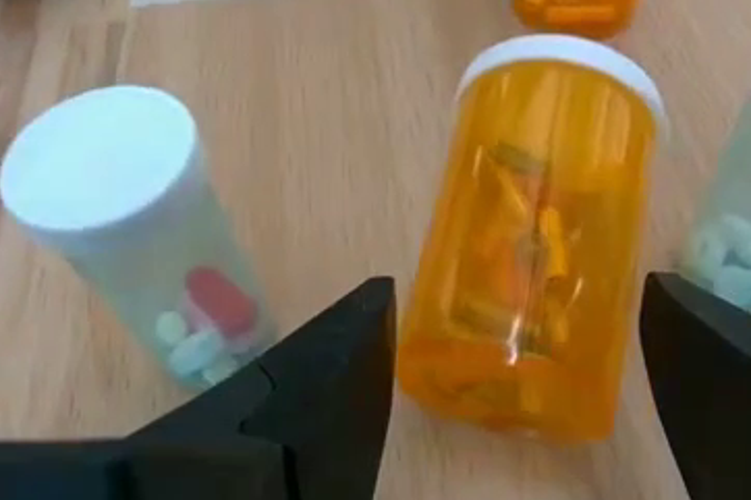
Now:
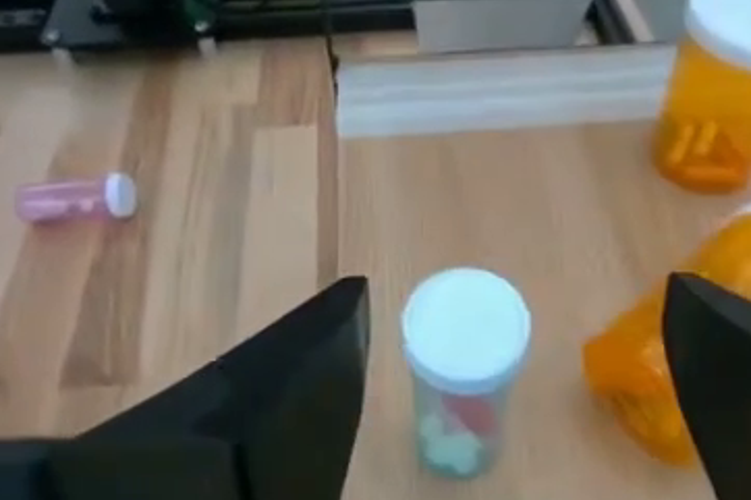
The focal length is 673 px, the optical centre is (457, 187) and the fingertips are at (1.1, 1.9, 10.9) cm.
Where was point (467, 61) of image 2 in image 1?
out of view
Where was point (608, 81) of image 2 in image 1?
out of view
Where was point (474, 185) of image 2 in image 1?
[289, 50]
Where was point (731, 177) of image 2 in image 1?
[606, 15]
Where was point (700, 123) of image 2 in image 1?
out of view
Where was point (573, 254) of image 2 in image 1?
[404, 119]
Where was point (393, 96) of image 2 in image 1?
out of view
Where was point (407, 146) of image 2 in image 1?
[214, 11]
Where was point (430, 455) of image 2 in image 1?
[174, 364]
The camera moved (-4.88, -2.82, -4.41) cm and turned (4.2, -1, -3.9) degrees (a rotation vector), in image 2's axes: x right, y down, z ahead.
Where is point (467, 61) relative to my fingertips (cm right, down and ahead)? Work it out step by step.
In image 1: out of view, so can't triangulate
Depth by eye ≈ 28.5 cm
Right of the camera = (x - centre x) * depth / focal length = (467 - 457) * 28.5 / 673 = 0.4 cm
Down from the camera = (y - centre y) * depth / focal length = (61 - 187) * 28.5 / 673 = -5.3 cm
Offset = (right, down, depth) - fingertips = (0.4, -5.3, 28.5) - (1.1, 1.9, 10.9) = (-0.7, -7.2, 17.6) cm
Between the fingers? no
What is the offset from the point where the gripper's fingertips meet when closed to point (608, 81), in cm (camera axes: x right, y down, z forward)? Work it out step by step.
In image 1: out of view, so can't triangulate
Depth by eye ≈ 27.9 cm
Right of the camera = (x - centre x) * depth / focal length = (608 - 457) * 27.9 / 673 = 6.3 cm
Down from the camera = (y - centre y) * depth / focal length = (81 - 187) * 27.9 / 673 = -4.4 cm
Offset = (right, down, depth) - fingertips = (6.3, -4.4, 27.9) - (1.1, 1.9, 10.9) = (5.2, -6.3, 17.0) cm
Between the fingers? no
